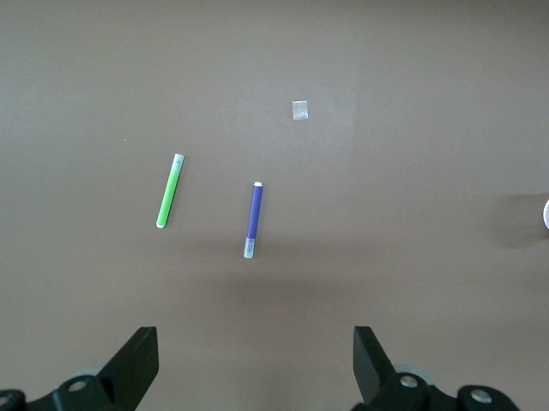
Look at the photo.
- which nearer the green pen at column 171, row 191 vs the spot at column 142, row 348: the spot at column 142, row 348
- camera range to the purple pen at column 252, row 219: 569 millimetres
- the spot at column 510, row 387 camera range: 593 millimetres
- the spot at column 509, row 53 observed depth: 526 millimetres
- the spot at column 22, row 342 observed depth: 618 millimetres
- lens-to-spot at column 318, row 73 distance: 541 millimetres
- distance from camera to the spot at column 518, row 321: 578 millimetres
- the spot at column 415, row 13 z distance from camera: 524 millimetres
